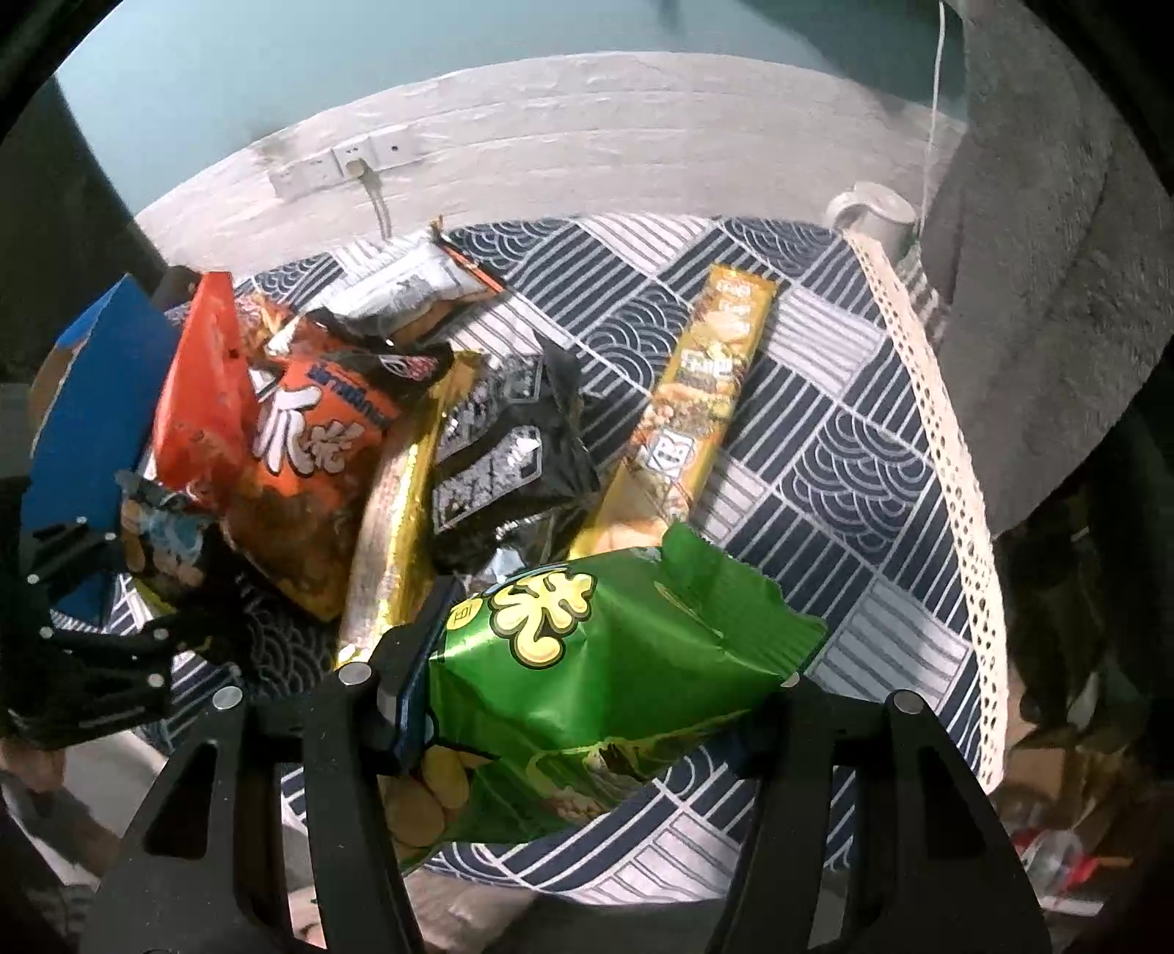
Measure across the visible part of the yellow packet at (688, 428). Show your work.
Real span ≈ 3.9 cm
Edge pixels: (647, 408), (720, 444)
Span in the image = sqrt((720 - 647)^2 + (444 - 408)^2) = 81 px
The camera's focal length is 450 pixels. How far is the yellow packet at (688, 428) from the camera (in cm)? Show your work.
Depth = focal length * real span / span in the image = 450 * 3.9 / 81 = 21.7 cm
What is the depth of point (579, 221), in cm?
29.6
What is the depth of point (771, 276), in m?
0.275
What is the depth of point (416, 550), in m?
0.193
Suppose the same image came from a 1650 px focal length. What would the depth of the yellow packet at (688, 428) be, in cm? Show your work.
Depth = focal length * real span / span in the image = 1650 * 3.9 / 81 = 79.4 cm
